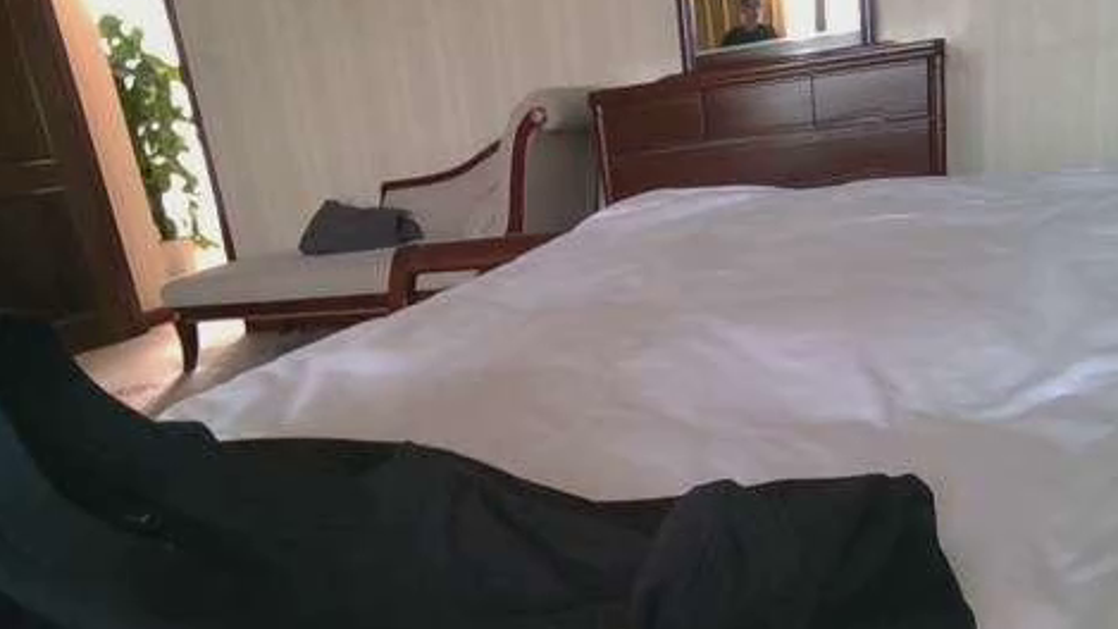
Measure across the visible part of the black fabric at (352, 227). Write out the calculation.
True span ≈ 45.5 cm
Edge pixels: (308, 227), (418, 227)
Span in pixels = 418 - 308 = 110 px
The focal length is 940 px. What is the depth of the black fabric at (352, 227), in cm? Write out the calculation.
Depth = focal length · true span / span in pixels = 940 · 45.5 / 110 = 388.8 cm
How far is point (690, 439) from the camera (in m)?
0.552
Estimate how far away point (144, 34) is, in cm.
443.0
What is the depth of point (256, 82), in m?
4.156
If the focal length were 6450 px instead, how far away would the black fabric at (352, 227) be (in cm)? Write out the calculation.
Depth = focal length · true span / span in pixels = 6450 · 45.5 / 110 = 2668.0 cm
